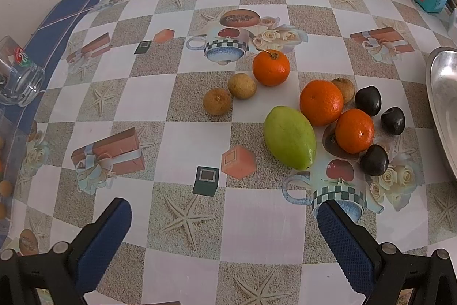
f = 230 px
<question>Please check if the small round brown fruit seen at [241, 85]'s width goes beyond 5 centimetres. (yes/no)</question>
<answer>no</answer>
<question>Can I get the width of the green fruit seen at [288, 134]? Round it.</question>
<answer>roughly 5 centimetres</answer>
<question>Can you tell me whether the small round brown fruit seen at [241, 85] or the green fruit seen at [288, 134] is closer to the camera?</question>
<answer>the green fruit</answer>
